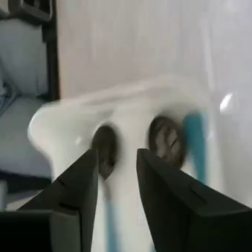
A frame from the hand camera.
The distance from the fingertips to the white tray @ column 64, row 115 is 0.10 m.
